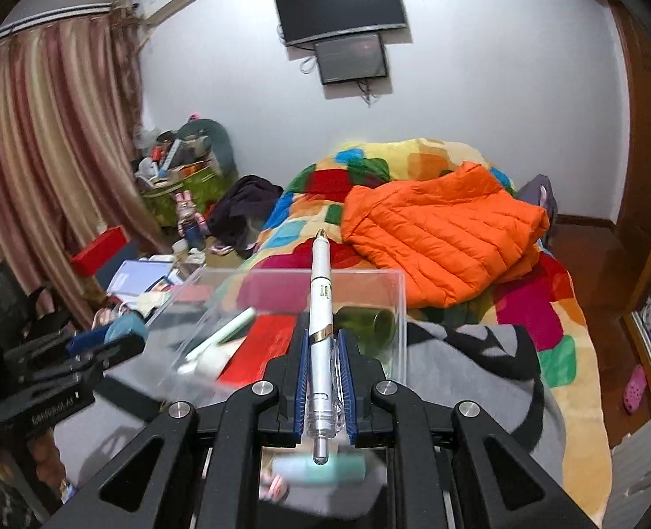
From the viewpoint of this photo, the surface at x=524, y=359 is 21.1 cm away.
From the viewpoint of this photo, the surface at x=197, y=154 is 164.7 cm away.
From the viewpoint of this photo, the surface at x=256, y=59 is 135.7 cm away.
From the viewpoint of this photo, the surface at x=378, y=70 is 121.9 cm away.
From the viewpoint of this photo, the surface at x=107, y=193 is 134.4 cm away.
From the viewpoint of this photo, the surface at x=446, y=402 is 20.3 cm away.
